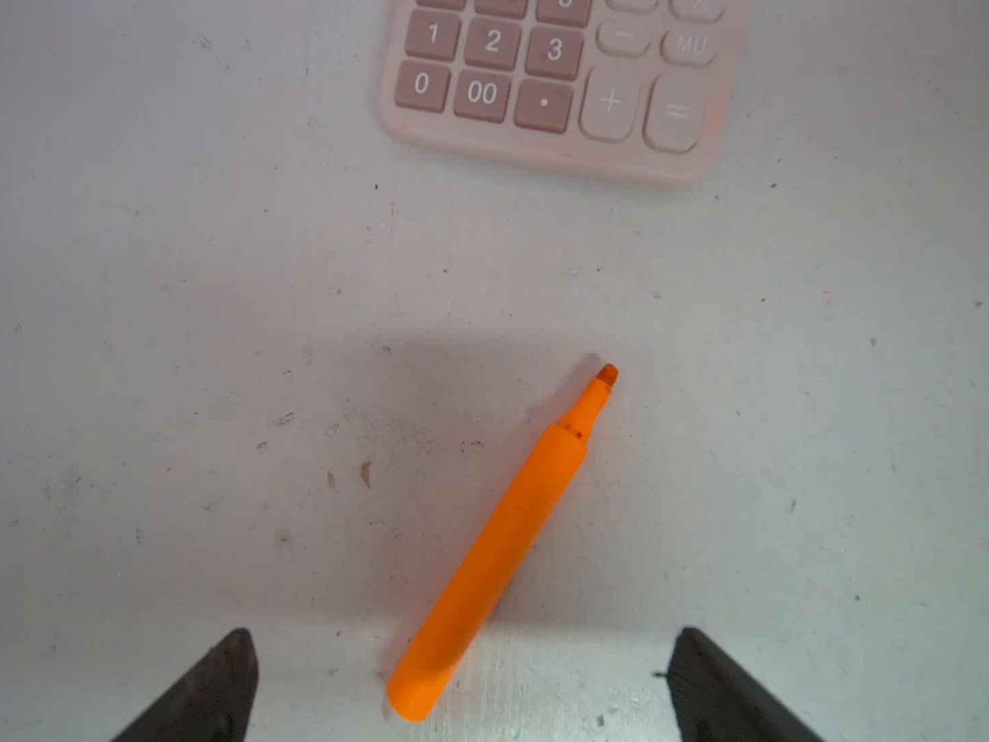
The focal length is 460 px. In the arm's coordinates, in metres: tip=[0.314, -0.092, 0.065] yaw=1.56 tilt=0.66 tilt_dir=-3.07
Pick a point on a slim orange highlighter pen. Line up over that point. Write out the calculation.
Slim orange highlighter pen: at (420, 679)
Where the gripper would land: (468, 608)
Offset right in the image ≈ -0.014 m
Offset up in the image ≈ -0.018 m
Image right, in the arm's axes = (cos(yaw), sin(yaw)) = (cos(1.56), sin(1.56)) = (0.011, 1.000)
Image up, in the arm's axes = (-sin(yaw), cos(yaw)) = (-1.000, 0.011)
Move = offset right · image right + offset up · image up = -0.014 · (0.011, 1.000) + (-0.018) · (-1.000, 0.011) = (0.018, -0.014) m
Target = tip + move = (0.314, -0.092) + (0.018, -0.014) = (0.332, -0.106) m
Distance to move = √(0.018² + (-0.014)²) = 0.023 m
Lined up before moving (within 0.02 m)? 0.023 ≥ 0.02, so no
